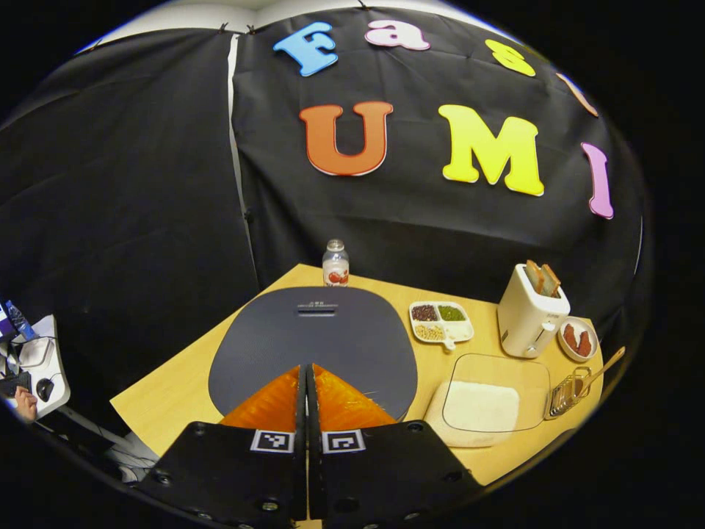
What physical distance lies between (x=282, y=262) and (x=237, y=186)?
0.410 metres

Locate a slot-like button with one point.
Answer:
[317,310]

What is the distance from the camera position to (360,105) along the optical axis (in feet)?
1.912

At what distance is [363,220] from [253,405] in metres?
0.686

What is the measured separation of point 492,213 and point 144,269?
1.118 m

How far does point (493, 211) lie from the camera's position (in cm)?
57.8

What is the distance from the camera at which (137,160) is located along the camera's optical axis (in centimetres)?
43.1

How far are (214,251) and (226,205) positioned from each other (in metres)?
0.215

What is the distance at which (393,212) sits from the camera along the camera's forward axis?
68.6 centimetres

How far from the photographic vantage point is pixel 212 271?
80.9 cm

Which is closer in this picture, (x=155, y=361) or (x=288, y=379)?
(x=288, y=379)

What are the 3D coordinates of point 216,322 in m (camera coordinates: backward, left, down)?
(-0.868, 0.583, 0.295)

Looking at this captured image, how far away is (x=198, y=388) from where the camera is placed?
288 mm

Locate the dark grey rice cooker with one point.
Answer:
(315,339)

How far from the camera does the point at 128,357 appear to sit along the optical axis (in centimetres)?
51.1

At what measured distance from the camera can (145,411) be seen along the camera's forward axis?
0.203m

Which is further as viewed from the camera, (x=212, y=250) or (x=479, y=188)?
(x=212, y=250)

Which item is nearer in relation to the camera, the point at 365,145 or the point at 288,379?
the point at 288,379

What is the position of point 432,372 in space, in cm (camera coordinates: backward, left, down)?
(-36.8, -15.4, 21.7)
